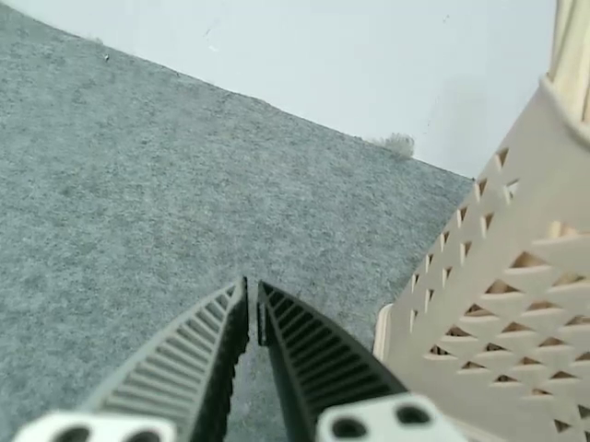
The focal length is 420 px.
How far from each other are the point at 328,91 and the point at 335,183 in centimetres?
10.2

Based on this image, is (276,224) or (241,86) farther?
(241,86)

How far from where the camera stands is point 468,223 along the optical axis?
190 mm

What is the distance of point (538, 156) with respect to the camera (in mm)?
150

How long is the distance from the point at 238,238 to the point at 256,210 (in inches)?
1.30

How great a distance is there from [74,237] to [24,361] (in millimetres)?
80

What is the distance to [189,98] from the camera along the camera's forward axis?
39.7 centimetres

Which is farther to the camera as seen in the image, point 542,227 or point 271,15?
point 271,15

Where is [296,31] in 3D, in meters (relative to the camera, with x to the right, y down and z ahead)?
(0.003, -0.170, 0.373)

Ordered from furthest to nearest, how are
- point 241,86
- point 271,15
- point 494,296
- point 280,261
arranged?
point 241,86 > point 271,15 > point 280,261 > point 494,296

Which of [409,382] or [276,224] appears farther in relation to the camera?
[276,224]

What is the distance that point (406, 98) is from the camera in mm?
392

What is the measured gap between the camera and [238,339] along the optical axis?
0.374ft

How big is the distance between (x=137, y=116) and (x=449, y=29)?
0.889ft

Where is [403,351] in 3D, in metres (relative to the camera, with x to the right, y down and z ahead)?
(0.057, 0.067, 0.216)

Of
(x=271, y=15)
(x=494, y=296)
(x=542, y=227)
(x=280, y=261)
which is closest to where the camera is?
(x=542, y=227)

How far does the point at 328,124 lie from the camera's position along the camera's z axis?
424mm

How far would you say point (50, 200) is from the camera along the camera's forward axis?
0.266 meters

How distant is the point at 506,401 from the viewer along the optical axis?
20.1cm

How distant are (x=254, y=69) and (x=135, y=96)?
0.114 meters

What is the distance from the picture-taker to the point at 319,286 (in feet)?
0.894

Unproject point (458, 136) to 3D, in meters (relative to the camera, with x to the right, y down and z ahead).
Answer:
(0.160, -0.082, 0.403)

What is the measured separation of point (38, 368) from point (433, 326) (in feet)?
0.606
